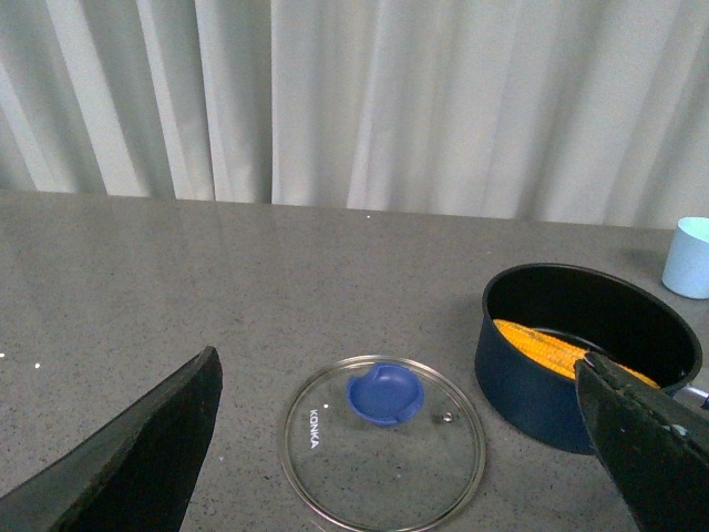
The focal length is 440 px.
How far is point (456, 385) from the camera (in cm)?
41.0
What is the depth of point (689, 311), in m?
0.52
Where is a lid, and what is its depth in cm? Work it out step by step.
Location: (382, 444)
Edge pixels: (280, 443), (484, 443)
Size in pixels = 484 - 280 = 204 px
True size ≈ 16.3 cm
Depth = focal length * true size / size in pixels = 440 * 16.3 / 204 = 35.2 cm
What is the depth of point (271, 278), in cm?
56.5
